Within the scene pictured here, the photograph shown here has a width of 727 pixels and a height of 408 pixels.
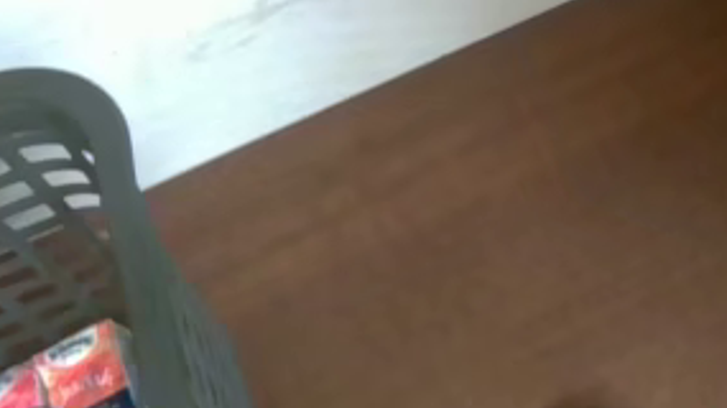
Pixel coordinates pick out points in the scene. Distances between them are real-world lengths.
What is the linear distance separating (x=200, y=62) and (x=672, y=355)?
1.370 feet

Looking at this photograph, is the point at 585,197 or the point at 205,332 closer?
the point at 205,332

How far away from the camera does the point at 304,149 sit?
0.740m

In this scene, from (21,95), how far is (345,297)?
0.294m

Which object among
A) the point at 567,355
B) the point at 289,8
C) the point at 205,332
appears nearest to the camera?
the point at 205,332

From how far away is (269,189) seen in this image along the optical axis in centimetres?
72.7

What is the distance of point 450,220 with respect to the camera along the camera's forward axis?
2.207 feet

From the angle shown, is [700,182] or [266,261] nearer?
[700,182]

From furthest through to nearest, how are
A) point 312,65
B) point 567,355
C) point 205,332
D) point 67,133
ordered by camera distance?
point 312,65 → point 567,355 → point 205,332 → point 67,133

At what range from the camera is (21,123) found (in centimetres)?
46.0

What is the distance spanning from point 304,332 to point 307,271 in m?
0.051

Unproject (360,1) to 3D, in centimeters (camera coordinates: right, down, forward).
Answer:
(0.0, -16.2, 66.6)

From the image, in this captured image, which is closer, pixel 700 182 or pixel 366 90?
pixel 700 182

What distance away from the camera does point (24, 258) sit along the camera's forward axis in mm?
548

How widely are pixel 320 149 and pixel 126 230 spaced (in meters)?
0.349

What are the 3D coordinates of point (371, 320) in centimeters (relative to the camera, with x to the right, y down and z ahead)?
(0.9, 8.8, 64.7)

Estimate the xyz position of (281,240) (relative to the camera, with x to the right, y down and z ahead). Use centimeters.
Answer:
(-6.3, 3.0, 70.0)

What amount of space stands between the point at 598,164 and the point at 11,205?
0.422 meters

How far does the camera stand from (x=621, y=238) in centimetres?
62.9

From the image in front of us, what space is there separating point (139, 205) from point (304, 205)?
30.9 cm

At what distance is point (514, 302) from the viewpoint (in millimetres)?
626

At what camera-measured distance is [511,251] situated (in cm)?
64.6

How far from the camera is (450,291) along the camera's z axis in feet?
2.110
